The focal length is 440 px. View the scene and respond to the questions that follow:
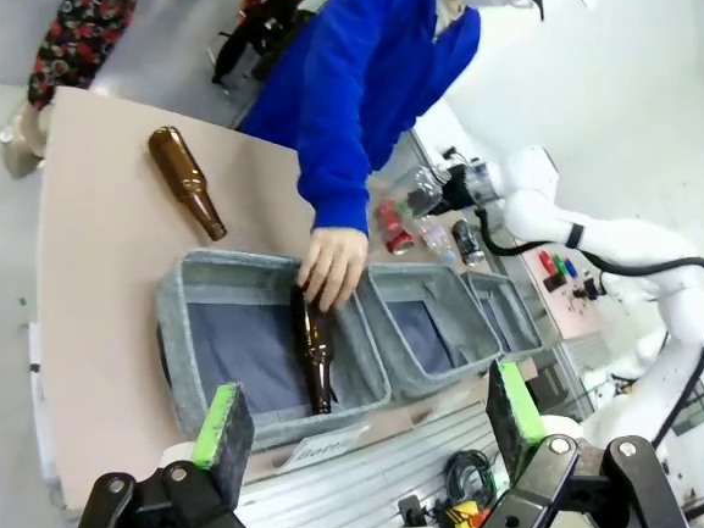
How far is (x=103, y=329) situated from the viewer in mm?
445

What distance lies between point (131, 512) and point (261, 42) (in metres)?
2.600

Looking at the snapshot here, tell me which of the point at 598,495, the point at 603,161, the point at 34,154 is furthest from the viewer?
the point at 603,161

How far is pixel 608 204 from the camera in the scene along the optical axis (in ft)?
10.442

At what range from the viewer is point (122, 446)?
0.390 metres

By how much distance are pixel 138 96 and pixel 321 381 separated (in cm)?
192.3

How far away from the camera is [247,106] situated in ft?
8.108

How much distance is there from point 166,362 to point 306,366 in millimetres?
197

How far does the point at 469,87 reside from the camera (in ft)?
8.600

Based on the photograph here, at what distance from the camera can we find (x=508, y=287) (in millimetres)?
1168

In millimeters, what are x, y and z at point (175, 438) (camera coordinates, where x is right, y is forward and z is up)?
(-196, 437, -193)

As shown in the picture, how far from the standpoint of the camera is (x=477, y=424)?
1.079 meters

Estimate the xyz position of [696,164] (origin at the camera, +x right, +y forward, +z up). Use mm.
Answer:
(2697, 2655, 790)

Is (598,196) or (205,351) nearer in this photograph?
(205,351)

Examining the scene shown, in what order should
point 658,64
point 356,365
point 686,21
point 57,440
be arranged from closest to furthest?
point 57,440 → point 356,365 → point 686,21 → point 658,64

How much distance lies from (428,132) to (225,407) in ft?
5.478

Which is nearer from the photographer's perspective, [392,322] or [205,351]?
[205,351]

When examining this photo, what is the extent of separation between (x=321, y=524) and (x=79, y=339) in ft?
1.551

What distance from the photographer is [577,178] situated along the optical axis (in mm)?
3386

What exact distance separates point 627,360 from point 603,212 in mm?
1816

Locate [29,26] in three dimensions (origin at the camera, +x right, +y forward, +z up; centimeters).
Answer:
(-160.7, 154.7, 119.4)

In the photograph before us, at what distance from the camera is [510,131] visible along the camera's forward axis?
10.350 feet

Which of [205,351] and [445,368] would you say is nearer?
[205,351]
